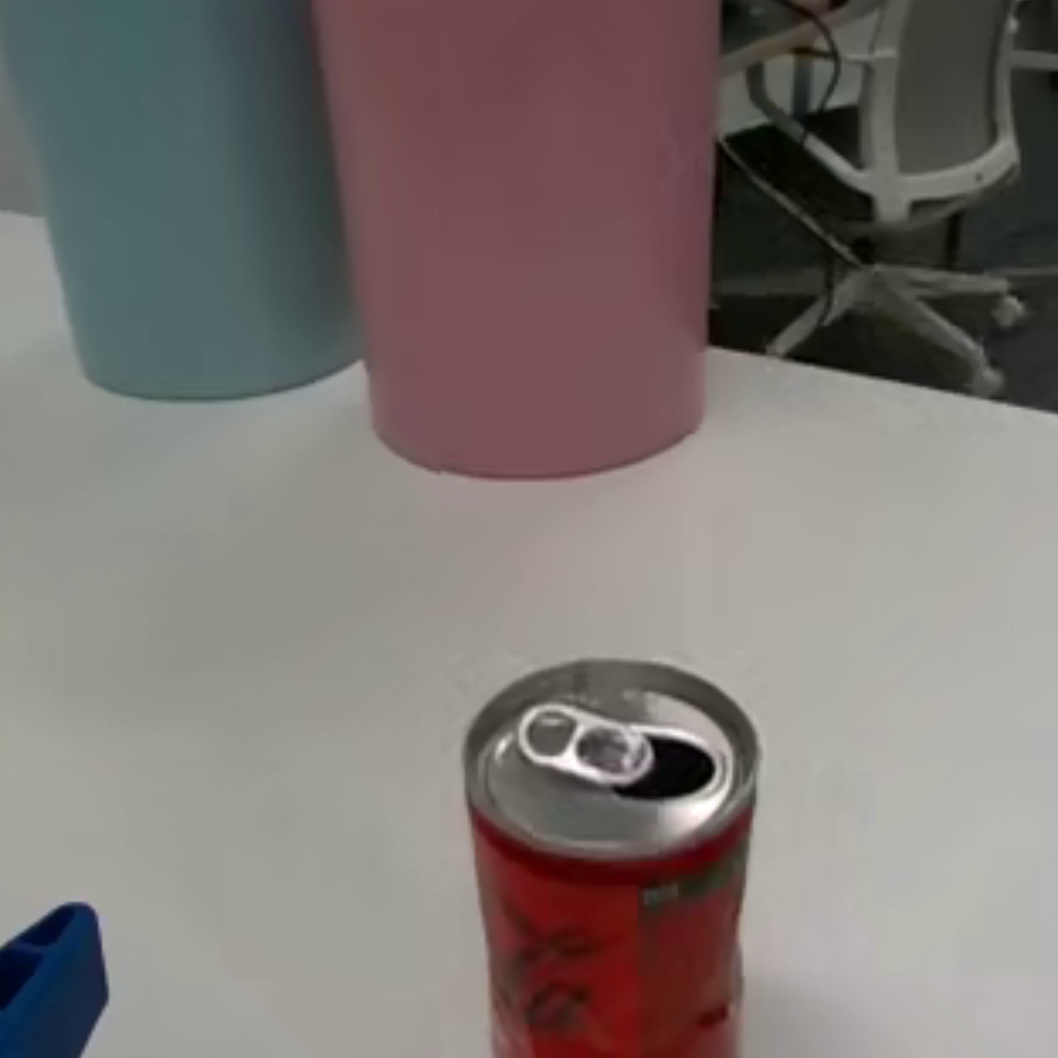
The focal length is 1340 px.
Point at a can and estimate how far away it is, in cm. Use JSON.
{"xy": [612, 849], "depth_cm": 21.5}
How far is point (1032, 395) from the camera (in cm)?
265.4
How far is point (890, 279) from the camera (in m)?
2.699
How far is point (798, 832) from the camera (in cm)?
36.1
